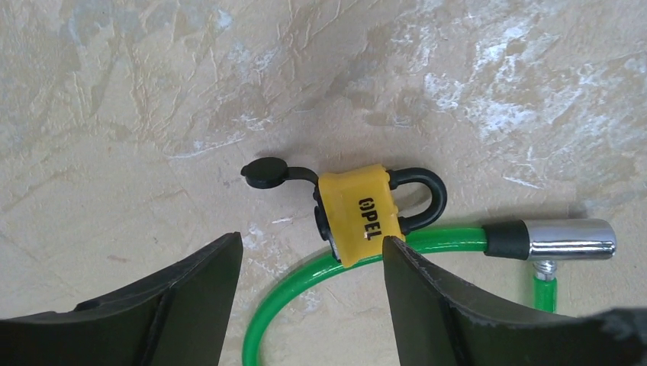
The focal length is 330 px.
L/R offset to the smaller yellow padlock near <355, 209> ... Right 21 mm.
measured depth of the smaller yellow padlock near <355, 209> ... 162 mm.
